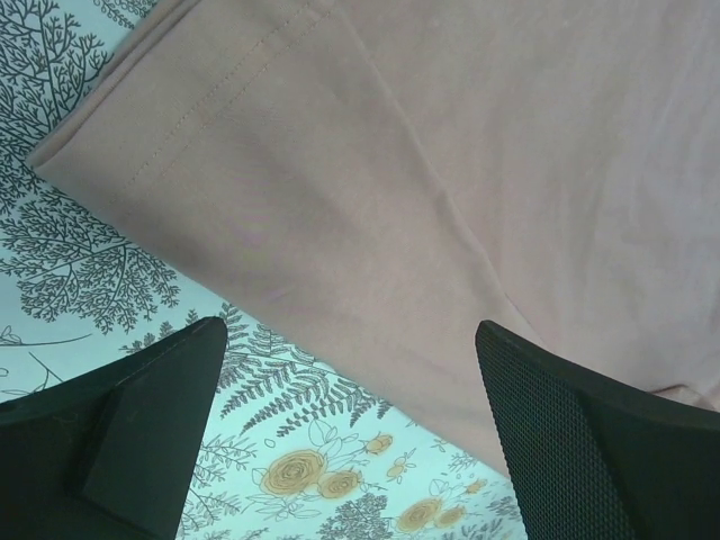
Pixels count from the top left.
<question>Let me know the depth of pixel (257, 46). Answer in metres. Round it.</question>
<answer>0.15 metres</answer>
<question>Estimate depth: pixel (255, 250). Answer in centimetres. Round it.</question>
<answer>18 centimetres</answer>
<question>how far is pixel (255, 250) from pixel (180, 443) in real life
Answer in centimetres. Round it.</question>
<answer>9 centimetres</answer>
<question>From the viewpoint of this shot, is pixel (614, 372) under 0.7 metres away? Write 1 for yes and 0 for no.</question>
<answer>1</answer>
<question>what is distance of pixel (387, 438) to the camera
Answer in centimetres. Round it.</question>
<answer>29 centimetres</answer>
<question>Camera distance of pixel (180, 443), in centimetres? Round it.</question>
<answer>11 centimetres</answer>
